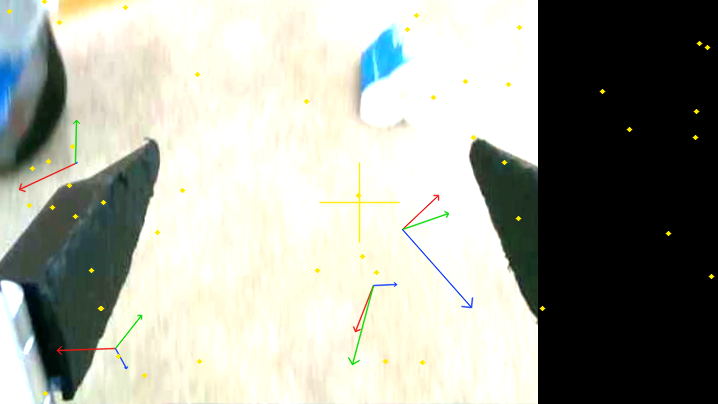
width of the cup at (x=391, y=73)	99 millimeters
